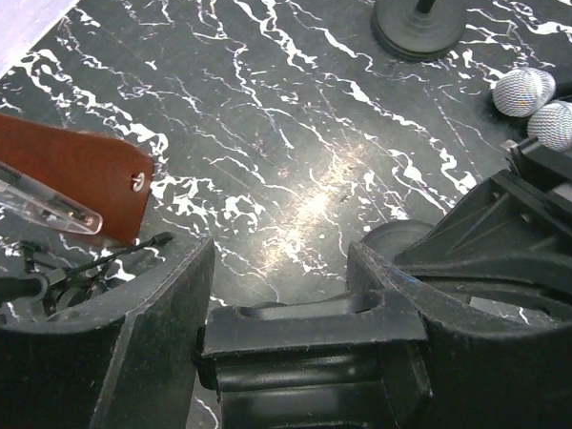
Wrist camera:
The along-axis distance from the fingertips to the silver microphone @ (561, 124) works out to 21.6 cm.
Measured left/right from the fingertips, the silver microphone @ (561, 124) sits 27.7 cm to the right.
